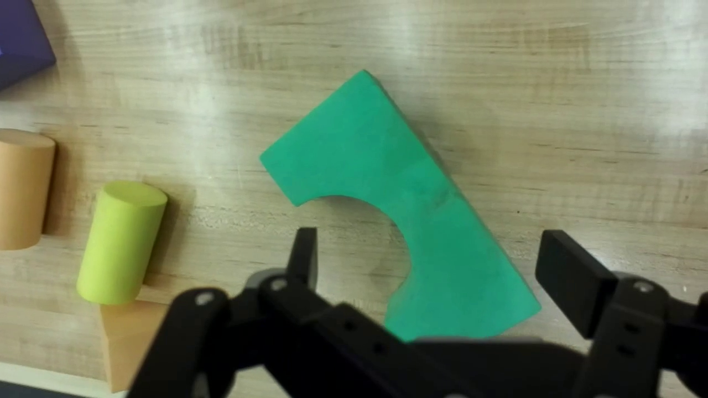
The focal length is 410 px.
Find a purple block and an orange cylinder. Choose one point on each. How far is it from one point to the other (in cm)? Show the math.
Purple block: pixel (22, 44), depth ~ 26.5 cm
Orange cylinder: pixel (22, 188), depth ~ 27.7 cm
Offset across the image ~ 9.4 cm
Depth offset = 27.7 - 26.5 = 1.2 cm
Straight-line distance = sqrt(offset across the image**2 + depth offset**2) = sqrt(9.4**2 + 1.2**2) = 9.5 cm
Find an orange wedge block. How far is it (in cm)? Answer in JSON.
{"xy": [130, 338], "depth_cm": 26.1}
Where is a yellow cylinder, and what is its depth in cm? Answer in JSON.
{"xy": [123, 244], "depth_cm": 26.2}
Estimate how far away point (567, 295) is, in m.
0.138
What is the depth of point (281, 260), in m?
0.278
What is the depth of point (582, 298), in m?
0.130
